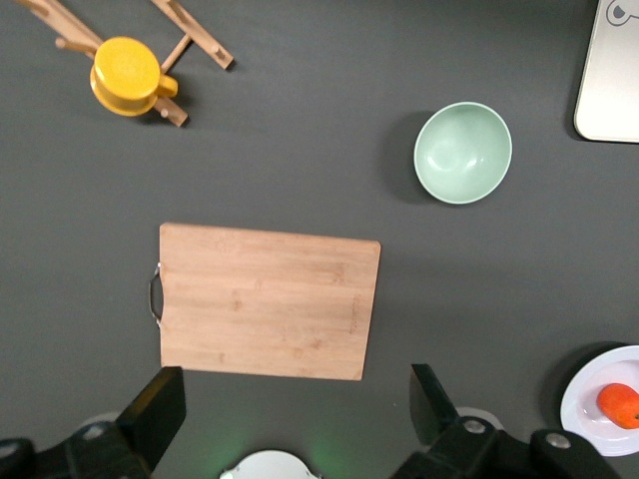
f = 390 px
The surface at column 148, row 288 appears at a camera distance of 60 centimeters.
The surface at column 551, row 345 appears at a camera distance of 66 centimeters.
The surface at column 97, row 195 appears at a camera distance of 56 centimeters.
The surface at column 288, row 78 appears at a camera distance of 54 centimeters.
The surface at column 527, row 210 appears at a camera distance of 60 centimeters.
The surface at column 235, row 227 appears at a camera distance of 59 centimeters.
